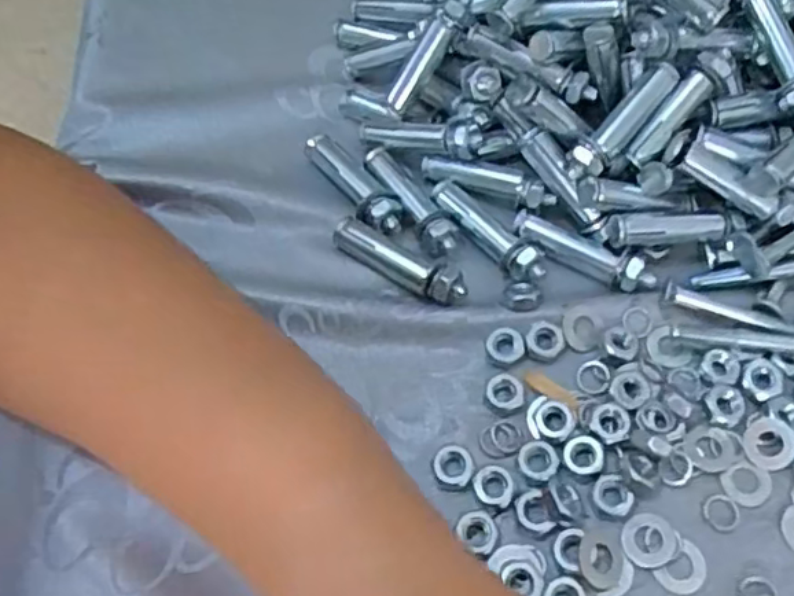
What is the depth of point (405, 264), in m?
0.283
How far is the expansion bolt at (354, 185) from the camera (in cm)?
30.5
